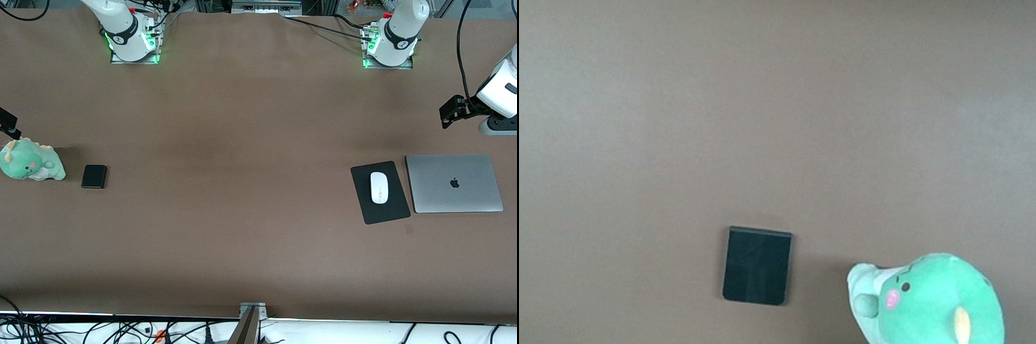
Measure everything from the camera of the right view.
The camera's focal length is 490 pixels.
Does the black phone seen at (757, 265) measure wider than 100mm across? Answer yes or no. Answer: no
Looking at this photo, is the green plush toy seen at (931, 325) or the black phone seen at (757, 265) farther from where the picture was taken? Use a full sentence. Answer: In this photo, of the green plush toy seen at (931, 325) and the black phone seen at (757, 265), the more distant one is the black phone.
